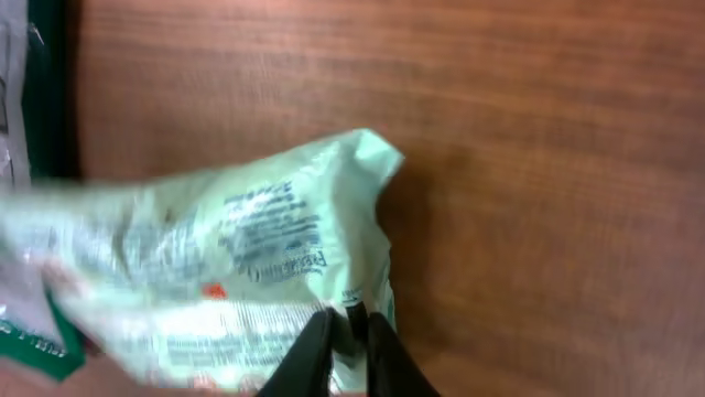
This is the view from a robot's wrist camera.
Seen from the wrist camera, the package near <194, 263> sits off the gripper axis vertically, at 0.9 centimetres up.
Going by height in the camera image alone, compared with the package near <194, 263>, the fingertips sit lower.
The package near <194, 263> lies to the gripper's left.
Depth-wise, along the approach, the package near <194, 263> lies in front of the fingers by 1.6 centimetres.
